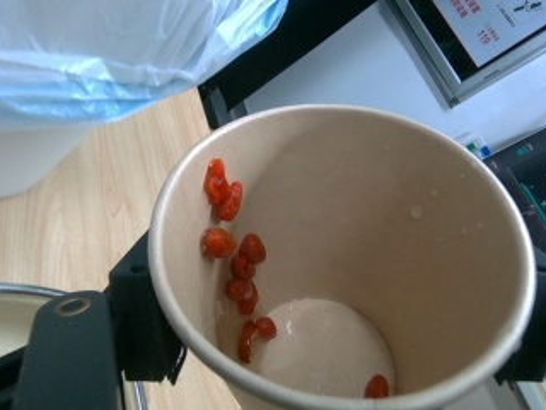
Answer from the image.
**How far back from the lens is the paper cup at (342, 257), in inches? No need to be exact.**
5 inches

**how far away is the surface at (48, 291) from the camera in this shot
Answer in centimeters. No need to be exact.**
16 centimeters

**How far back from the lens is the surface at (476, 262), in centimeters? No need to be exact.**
8 centimeters

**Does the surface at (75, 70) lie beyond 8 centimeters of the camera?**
yes

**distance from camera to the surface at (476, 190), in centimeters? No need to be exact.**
8 centimeters

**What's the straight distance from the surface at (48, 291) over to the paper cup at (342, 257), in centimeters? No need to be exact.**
13 centimeters

